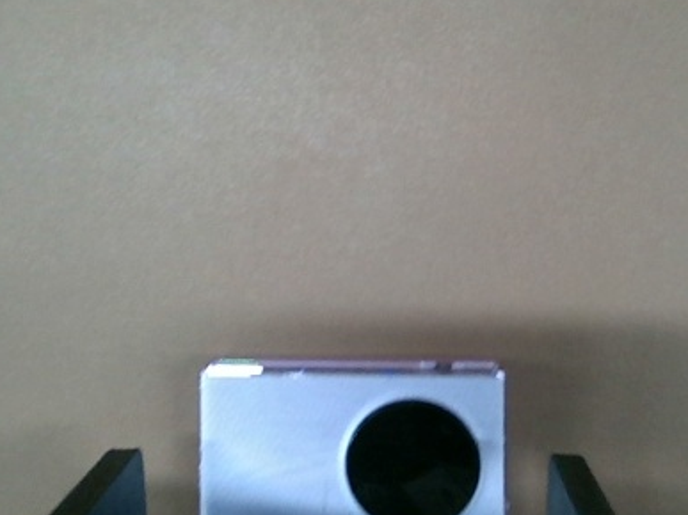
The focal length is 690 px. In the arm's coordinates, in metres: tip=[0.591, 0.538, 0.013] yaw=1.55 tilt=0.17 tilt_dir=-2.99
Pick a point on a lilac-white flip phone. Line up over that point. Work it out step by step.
Lilac-white flip phone: pixel (271, 505)
Going straight down, the gripper lands at: (352, 471)
Gap right in the image ~ -0.017 m
Gap up in the image ~ -0.003 m
Image right, in the arm's axes = (cos(yaw), sin(yaw)) = (cos(1.55), sin(1.55)) = (0.021, 1.000)
Image up, in the arm's axes = (-sin(yaw), cos(yaw)) = (-1.000, 0.021)
Move = gap right * image right + gap up * image up = -0.017 * (0.021, 1.000) + (-0.003) * (-1.000, 0.021) = (0.003, -0.017) m
New position = tip + move = (0.591, 0.538) + (0.003, -0.017) = (0.594, 0.521) m
Length of the move = sqrt(0.003**2 + (-0.017)**2) = 0.017 m
Lined up before the move (within 0.02 m)? 0.017 < 0.02, so yes
